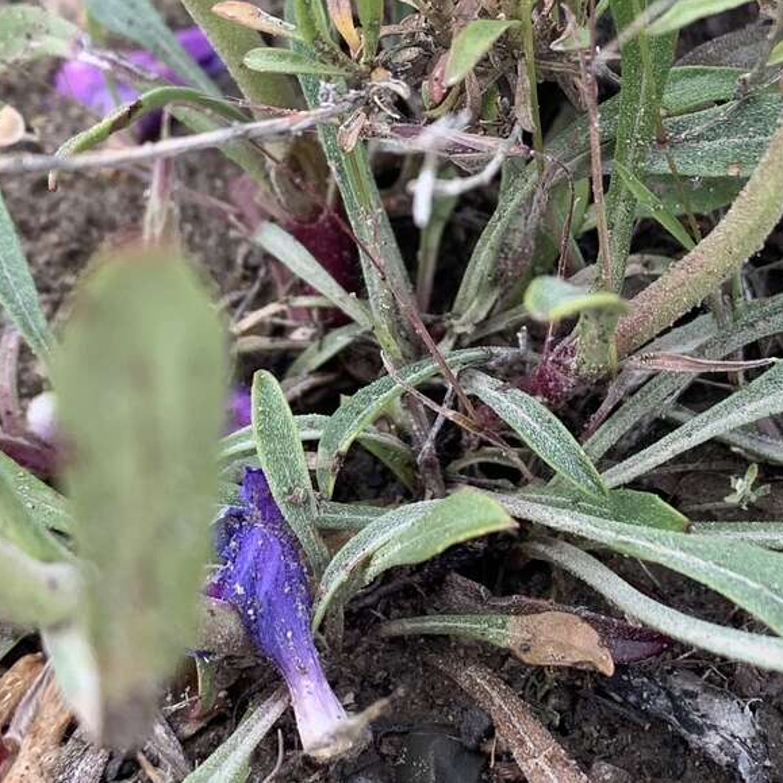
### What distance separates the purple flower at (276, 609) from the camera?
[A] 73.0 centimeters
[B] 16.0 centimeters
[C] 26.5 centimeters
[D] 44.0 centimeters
[C] 26.5 centimeters

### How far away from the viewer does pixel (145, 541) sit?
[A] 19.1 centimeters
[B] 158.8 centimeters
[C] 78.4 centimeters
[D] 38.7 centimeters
[A] 19.1 centimeters

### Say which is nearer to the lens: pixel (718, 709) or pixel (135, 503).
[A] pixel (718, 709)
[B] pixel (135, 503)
[B] pixel (135, 503)

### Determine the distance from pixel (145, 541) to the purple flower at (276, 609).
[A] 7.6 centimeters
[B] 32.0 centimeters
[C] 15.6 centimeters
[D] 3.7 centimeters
[A] 7.6 centimeters

